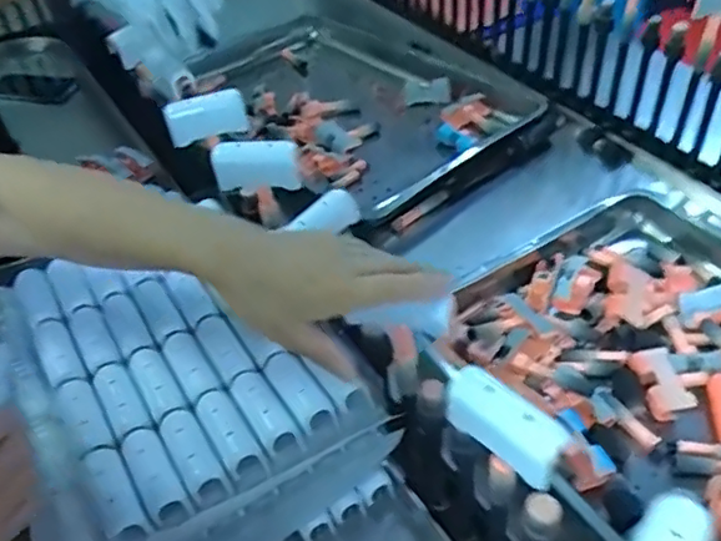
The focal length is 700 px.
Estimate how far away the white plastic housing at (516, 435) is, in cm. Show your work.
Endpoints: (449, 379), (556, 462)
Physical size: about 8.3 cm
Size in the image = sqrt((556 - 449)^2 + (462 - 379)^2) = 135 px
Distance = focal length * physical size / size in the image = 700 * 8.3 / 135 = 43.0 cm
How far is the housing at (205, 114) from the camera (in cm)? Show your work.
Endpoints: (167, 126), (245, 106)
Physical size: about 8.5 cm
Size in the image = sqrt((245 - 167)^2 + (126 - 106)^2) = 81 px
Distance = focal length * physical size / size in the image = 700 * 8.5 / 81 = 73.5 cm
